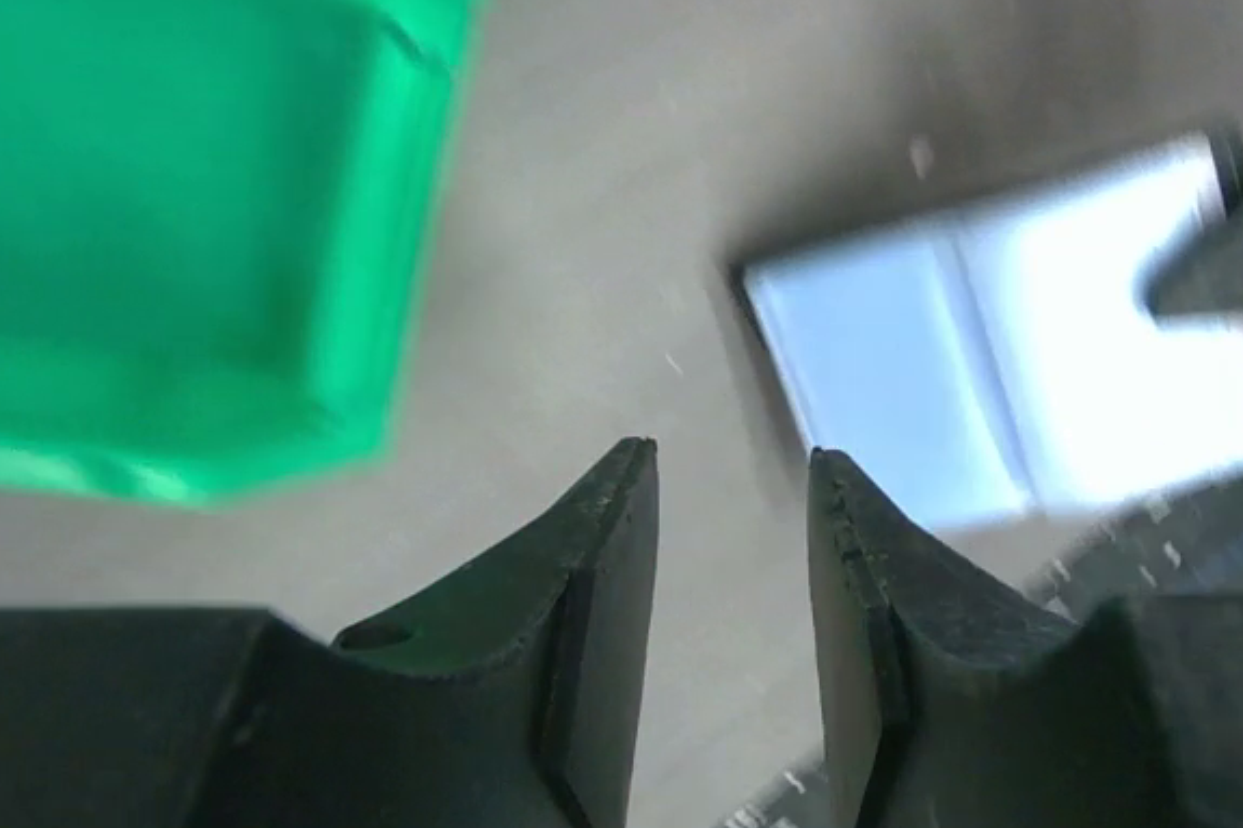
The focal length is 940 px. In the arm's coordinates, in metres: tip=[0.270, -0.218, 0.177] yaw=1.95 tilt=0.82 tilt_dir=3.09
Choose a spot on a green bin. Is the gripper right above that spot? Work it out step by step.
Green bin: at (148, 16)
Spot straight below the gripper: (525, 338)
Error right in the image ≈ -0.096 m
Error up in the image ≈ 0.090 m
Image right, in the arm's axes = (cos(yaw), sin(yaw)) = (cos(1.95), sin(1.95)) = (-0.370, 0.929)
Image up, in the arm's axes = (-sin(yaw), cos(yaw)) = (-0.929, -0.370)
Move = error right × image right + error up × image up = -0.096 × (-0.370, 0.929) + 0.090 × (-0.929, -0.370) = (-0.048, -0.122) m
Goal = tip + move = (0.270, -0.218) + (-0.048, -0.122) = (0.222, -0.340) m
Distance to move = √((-0.048)² + (-0.122)²) = 0.131 m
Lined up (within 0.02 m)? 0.131 ≥ 0.02, so no
